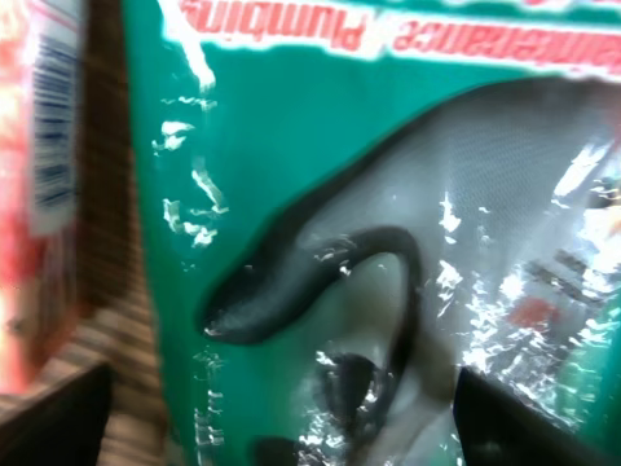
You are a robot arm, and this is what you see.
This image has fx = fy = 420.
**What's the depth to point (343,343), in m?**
About 0.095 m.

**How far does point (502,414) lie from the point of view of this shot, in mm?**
Its depth is about 73 mm.

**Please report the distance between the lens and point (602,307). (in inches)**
Maybe 4.2 in.

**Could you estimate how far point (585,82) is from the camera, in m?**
Roughly 0.090 m.

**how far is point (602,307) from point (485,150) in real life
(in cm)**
Roughly 5.1 cm in a straight line.

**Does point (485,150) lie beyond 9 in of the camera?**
no

